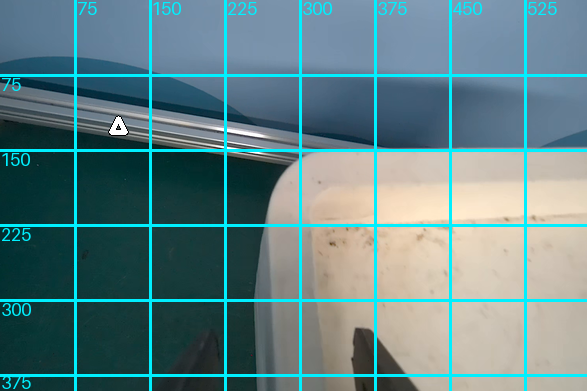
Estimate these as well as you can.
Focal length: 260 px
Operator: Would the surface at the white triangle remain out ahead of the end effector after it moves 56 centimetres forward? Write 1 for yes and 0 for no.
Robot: 0
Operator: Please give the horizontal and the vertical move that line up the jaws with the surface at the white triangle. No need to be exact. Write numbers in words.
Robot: Twenty centimetres to the left, zero centimetres up
